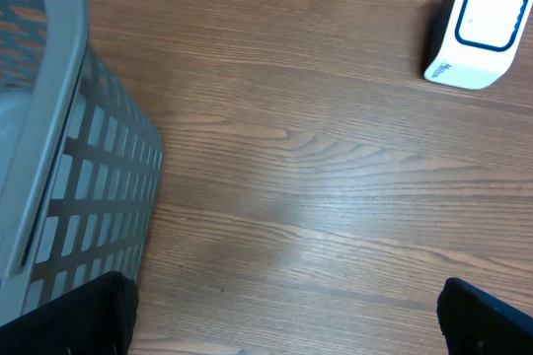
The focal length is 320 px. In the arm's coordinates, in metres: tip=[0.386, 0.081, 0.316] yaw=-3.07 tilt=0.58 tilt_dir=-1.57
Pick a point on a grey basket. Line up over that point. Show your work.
Grey basket: pixel (27, 148)
Going straight down, the gripper lands at: (272, 234)
Error right in the picture ≈ -0.107 m
Error up in the picture ≈ 0.050 m
Picture right, in the arm's axes = (cos(yaw), sin(yaw)) = (cos(-3.07), sin(-3.07)) = (-0.997, -0.072)
Picture up, in the arm's axes = (-sin(yaw), cos(yaw)) = (0.072, -0.997)
Move = error right × picture right + error up × picture up = -0.107 × (-0.997, -0.072) + 0.050 × (0.072, -0.997) = (0.110, -0.042) m
Goal = tip + move = (0.386, 0.081) + (0.110, -0.042) = (0.496, 0.039) m
Distance to move = √(0.110² + (-0.042)²) = 0.118 m
Lined up before moving (within 0.02 m)? 0.118 ≥ 0.02, so no
